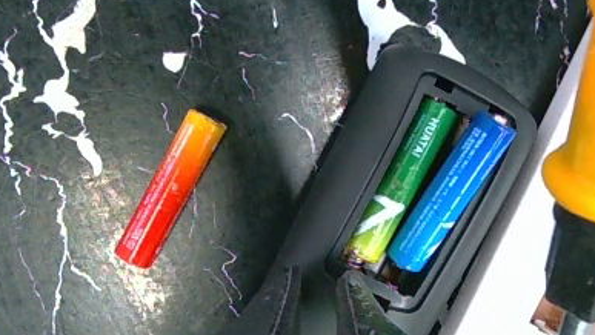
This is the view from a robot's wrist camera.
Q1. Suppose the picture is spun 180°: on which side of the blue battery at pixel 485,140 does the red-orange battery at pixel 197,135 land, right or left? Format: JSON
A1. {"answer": "right"}

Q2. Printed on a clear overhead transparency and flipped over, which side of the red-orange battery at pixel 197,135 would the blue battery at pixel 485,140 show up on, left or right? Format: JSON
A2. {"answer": "left"}

